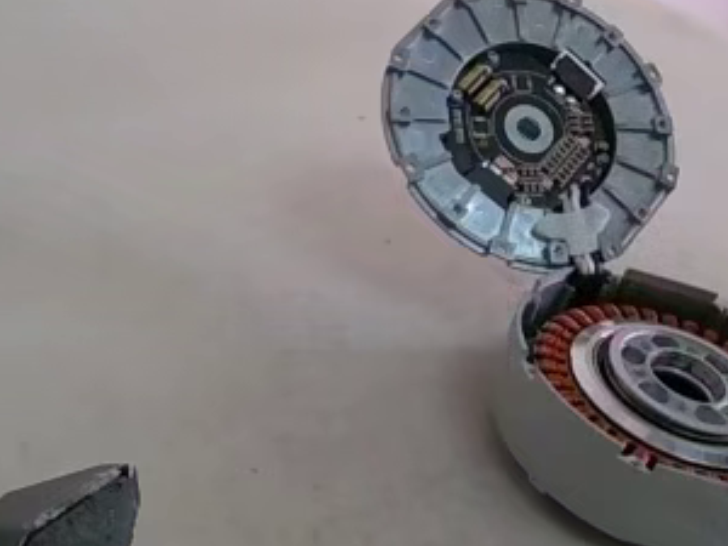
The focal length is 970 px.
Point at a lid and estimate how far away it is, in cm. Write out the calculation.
Pixel: (527, 122)
Edge pixels: (422, 21), (635, 234)
Span in the image = sqrt((635 - 422)^2 + (234 - 21)^2) = 301 px
Actual span: about 7.7 cm
Distance = focal length * actual span / span in the image = 970 * 7.7 / 301 = 24.8 cm
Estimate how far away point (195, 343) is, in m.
0.230
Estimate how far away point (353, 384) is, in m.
0.233
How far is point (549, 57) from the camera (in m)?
0.255
